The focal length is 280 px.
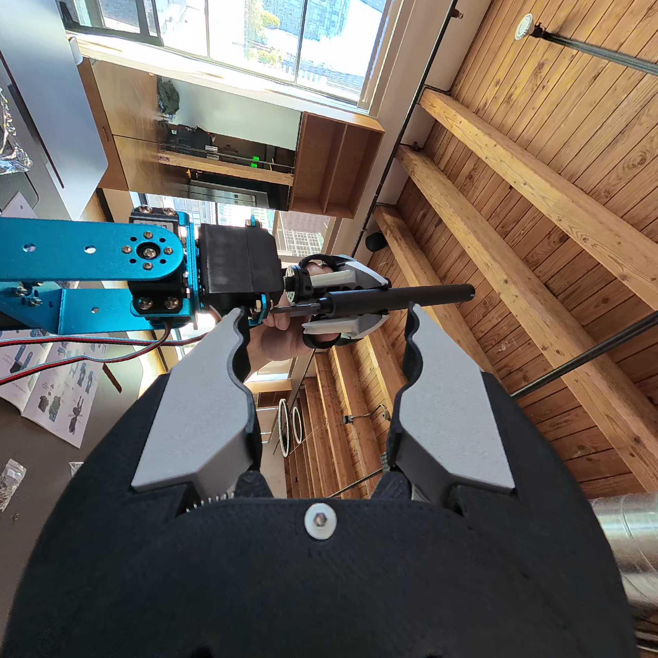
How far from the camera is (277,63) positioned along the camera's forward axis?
2630mm

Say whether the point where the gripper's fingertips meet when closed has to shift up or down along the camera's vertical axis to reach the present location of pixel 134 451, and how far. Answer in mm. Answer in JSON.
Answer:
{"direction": "down", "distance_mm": 44}

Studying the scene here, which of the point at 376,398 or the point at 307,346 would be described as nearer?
the point at 307,346

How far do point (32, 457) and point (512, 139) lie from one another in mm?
3094

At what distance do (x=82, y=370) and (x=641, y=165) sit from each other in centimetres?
258.8

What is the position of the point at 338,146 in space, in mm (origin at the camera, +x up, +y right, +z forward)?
(1849, 92, 2797)

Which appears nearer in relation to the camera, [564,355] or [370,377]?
[564,355]

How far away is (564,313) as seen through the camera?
5.841 ft

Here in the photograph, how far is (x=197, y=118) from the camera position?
234.3 cm

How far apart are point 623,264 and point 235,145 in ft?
9.66

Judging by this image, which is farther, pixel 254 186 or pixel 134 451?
pixel 254 186

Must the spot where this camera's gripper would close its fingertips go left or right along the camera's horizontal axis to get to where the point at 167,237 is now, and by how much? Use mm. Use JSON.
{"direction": "left", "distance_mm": 68}

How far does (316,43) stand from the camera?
255.6cm

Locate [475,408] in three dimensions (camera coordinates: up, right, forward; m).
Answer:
(-0.022, 0.040, 0.076)

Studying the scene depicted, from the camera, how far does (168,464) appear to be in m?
0.06

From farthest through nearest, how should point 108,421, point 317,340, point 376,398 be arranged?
1. point 376,398
2. point 108,421
3. point 317,340

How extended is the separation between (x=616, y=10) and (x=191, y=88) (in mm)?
2804

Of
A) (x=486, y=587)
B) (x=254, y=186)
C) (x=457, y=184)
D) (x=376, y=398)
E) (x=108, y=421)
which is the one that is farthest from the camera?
(x=376, y=398)

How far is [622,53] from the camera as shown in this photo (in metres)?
1.54

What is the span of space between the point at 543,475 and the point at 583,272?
232.1 centimetres

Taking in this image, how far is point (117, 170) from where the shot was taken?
2475mm

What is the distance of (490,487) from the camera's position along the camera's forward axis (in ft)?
0.19

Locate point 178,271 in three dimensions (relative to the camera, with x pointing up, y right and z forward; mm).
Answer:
(26, -67, 124)

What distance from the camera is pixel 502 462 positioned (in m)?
0.06

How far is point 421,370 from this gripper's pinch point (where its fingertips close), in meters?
0.07

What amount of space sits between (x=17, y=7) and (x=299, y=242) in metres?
3.24

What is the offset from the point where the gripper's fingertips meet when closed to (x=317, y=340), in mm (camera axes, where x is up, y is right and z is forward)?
(-25, -10, 109)
